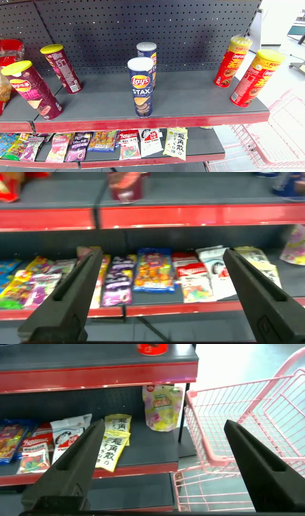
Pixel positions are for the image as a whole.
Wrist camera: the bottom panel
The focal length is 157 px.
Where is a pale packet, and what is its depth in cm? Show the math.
Pixel: (162, 406)
Edges: (144, 408), (180, 408)
Size in the image = 180 - 144 = 36 px
Real size ~ 15.8 cm
Distance = focal length * real size / size in the image = 157 * 15.8 / 36 = 68.9 cm
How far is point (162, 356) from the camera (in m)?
0.301
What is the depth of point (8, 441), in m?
0.680
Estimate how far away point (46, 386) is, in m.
0.310
